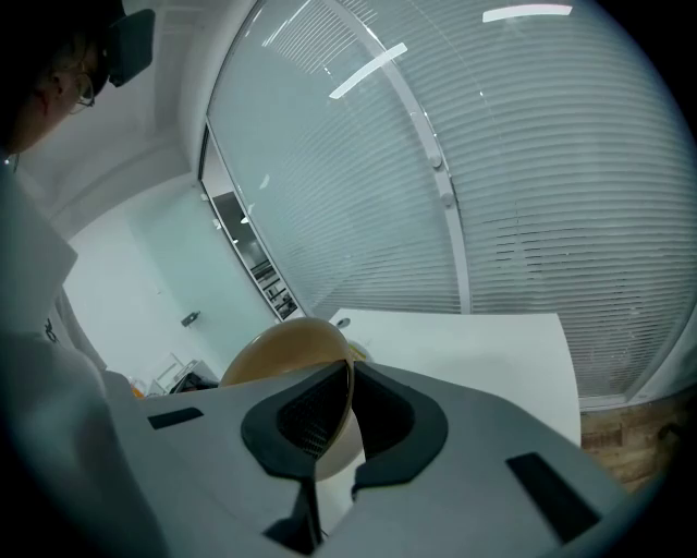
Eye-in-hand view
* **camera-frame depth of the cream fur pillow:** No cream fur pillow in view.
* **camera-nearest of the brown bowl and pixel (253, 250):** The brown bowl.
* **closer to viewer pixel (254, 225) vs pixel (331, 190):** Pixel (331, 190).
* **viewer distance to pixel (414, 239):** 19.3 inches.
